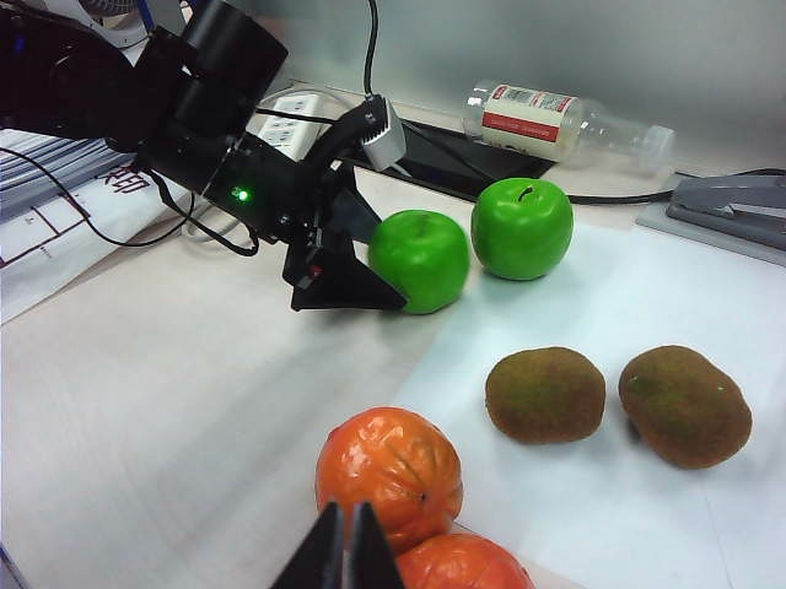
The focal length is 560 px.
The left-right offset of the white paper sheet at x=593, y=508 with respect to the end effector is 0.11 m to the right.
To line the gripper up with the green apple at x=522, y=215, it needs to move 0.09 m to the right.
The fingertips would draw even with the green apple at x=522, y=215 after a forward move of 0.32 m.
